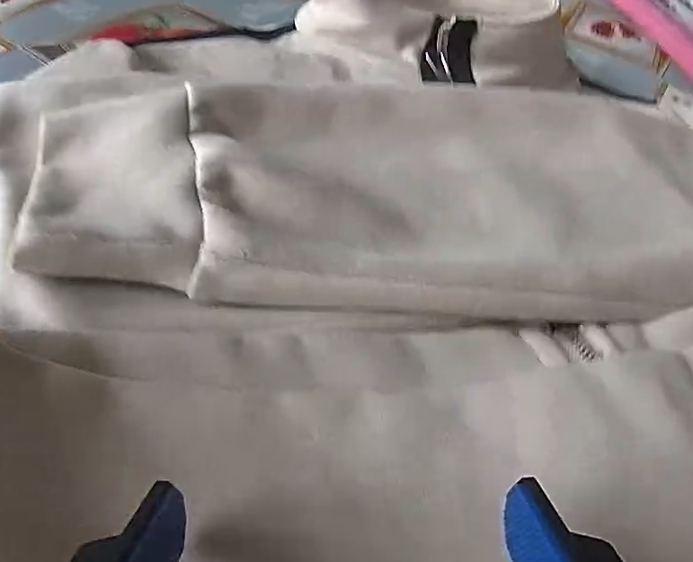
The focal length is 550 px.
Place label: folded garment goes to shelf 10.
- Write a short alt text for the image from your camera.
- A light beige zip-up garment lies with one sleeve folded across it, with two blue-and-black gripper fingertips at the bottom edge.
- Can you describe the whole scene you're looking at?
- A light beige garment with a zipper fills most of the view, with a sleeve folded across it. Its collar is at the top, and behind it is a patterned surface with a bit of pink in the upper right corner. Two gripper fingertips with blue pads show at the bottom.
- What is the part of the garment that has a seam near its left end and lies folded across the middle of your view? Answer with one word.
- Sleeve
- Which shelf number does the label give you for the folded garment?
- The label says the folded garment goes to shelf 10.
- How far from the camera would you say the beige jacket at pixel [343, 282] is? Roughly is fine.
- I'd estimate 7 inches.
